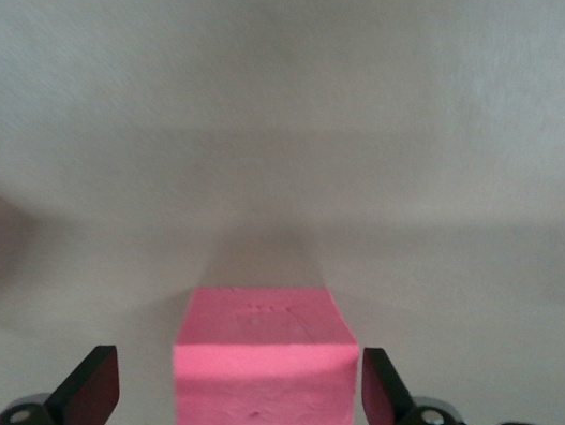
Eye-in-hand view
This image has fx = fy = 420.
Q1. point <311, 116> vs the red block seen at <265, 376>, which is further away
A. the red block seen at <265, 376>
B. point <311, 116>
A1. B.

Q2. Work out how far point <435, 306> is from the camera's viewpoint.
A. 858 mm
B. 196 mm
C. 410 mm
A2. B.

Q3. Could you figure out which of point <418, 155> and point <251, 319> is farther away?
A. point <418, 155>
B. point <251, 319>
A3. A.

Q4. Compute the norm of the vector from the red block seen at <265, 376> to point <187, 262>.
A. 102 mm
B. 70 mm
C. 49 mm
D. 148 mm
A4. B.

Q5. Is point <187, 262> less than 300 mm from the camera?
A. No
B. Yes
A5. B.

